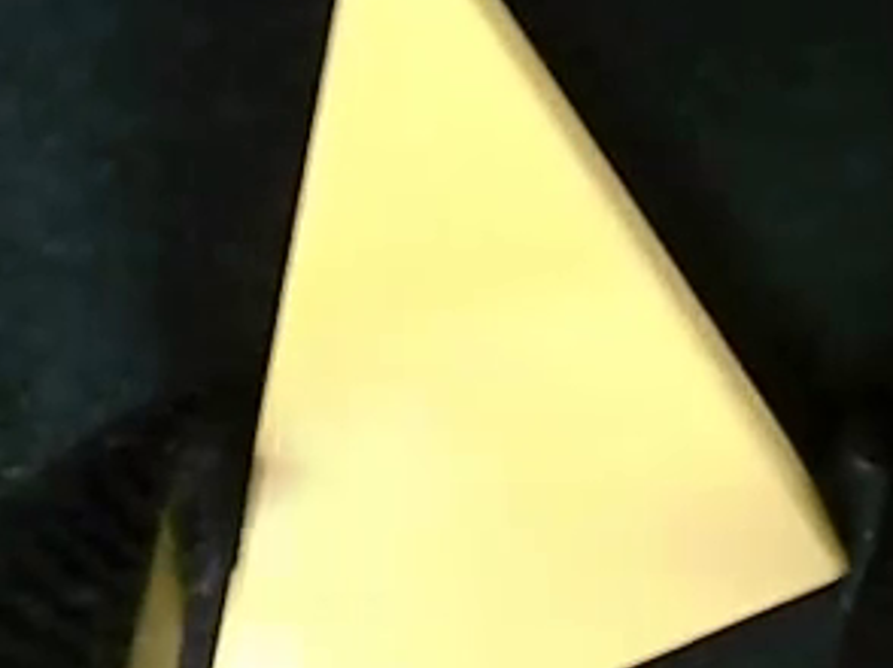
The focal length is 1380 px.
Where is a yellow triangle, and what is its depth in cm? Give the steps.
Location: (526, 478)
Endpoints: (277, 337), (778, 430)
Apparent size = √((778 − 277)² + (430 − 337)²) = 510 px
Real size ≈ 4.3 cm
Distance from the camera = focal length × real size ÷ apparent size = 1380 × 4.3 ÷ 510 = 11.6 cm
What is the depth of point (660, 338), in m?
0.111
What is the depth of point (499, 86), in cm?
10.1
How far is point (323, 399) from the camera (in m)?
0.116
